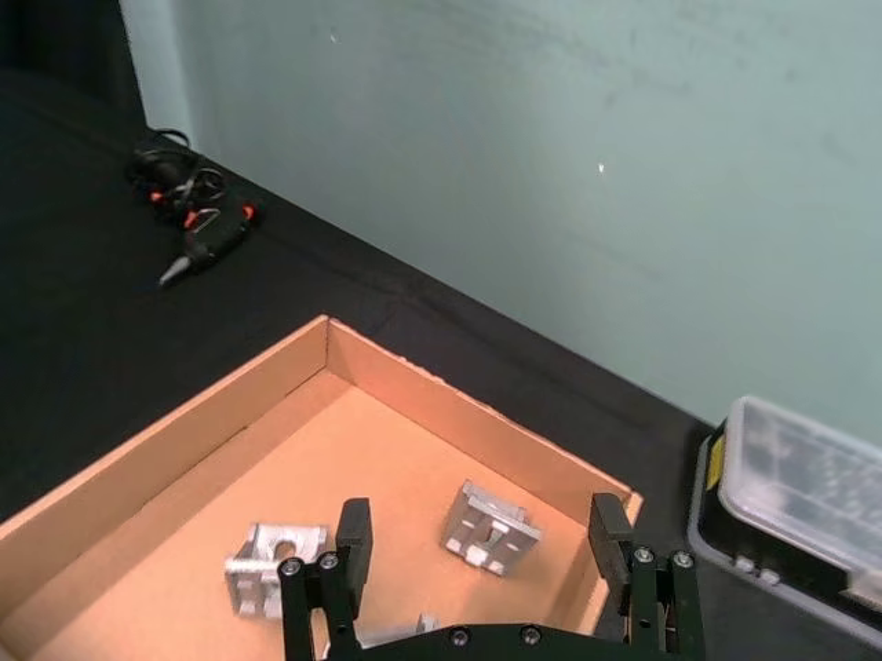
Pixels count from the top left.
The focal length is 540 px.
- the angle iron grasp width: 0.04 m.
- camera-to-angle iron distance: 0.24 m.
